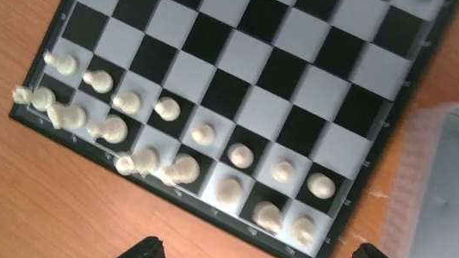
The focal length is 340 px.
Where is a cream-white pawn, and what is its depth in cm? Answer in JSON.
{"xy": [113, 129], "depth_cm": 25.4}
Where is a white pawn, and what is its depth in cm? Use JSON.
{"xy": [65, 64], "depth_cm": 25.7}
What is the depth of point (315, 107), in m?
0.248
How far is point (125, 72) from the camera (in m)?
0.260
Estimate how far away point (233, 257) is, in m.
0.271
